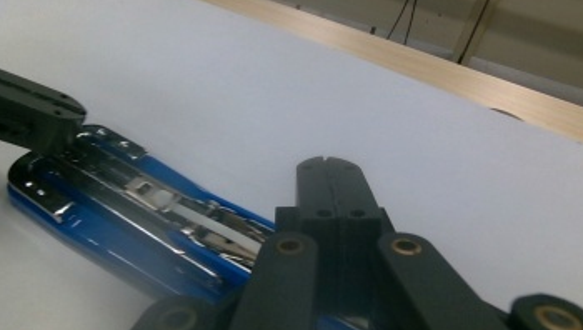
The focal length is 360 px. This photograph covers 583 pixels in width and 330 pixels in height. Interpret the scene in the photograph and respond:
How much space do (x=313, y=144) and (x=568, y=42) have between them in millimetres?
1320

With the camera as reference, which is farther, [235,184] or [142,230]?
[235,184]

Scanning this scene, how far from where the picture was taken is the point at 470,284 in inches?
6.67

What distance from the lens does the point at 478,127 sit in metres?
0.260

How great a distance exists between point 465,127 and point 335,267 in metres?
0.221

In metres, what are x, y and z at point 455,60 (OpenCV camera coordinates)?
(0.602, -0.382, 1.321)

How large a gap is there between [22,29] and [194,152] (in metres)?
0.220

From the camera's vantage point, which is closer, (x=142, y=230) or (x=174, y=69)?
(x=142, y=230)

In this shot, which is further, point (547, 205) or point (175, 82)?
point (175, 82)

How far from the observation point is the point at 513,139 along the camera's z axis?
0.254 meters

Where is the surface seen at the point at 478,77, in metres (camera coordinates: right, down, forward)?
(0.185, -0.087, 0.356)

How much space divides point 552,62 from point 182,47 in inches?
52.60

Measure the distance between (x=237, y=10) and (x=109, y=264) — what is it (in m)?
0.344

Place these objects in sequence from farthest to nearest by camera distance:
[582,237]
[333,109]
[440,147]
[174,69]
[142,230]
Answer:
[174,69] > [333,109] > [440,147] > [582,237] > [142,230]

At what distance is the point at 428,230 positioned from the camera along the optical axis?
190 millimetres

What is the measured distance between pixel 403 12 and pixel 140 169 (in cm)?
133.0

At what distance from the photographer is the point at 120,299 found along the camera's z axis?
150mm

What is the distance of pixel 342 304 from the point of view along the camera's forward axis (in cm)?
7.7

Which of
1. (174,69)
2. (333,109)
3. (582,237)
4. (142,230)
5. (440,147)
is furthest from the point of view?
(174,69)

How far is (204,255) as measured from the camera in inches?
5.30

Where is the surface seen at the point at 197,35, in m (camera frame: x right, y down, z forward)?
(-0.084, -0.115, 0.322)

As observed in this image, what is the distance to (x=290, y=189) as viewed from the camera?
203 millimetres

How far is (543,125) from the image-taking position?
306 mm
